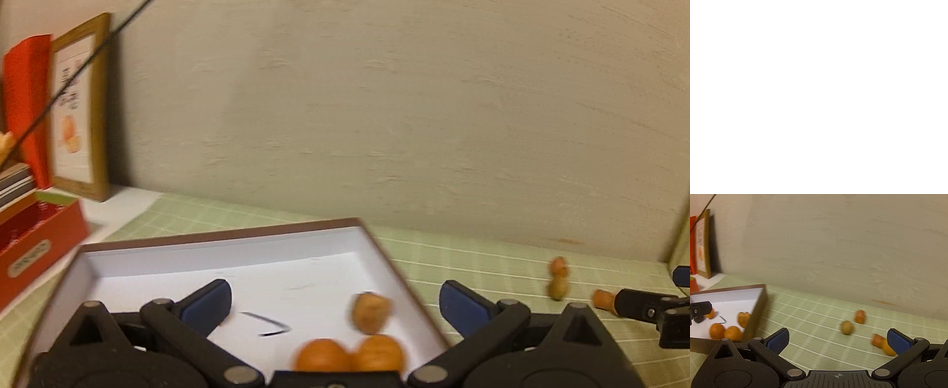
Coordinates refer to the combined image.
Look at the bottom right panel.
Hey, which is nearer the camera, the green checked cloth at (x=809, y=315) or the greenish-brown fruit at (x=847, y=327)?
the greenish-brown fruit

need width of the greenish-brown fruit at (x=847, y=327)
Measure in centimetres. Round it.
~3 centimetres

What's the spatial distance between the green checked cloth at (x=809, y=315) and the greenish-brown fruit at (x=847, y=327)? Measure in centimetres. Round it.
~10 centimetres

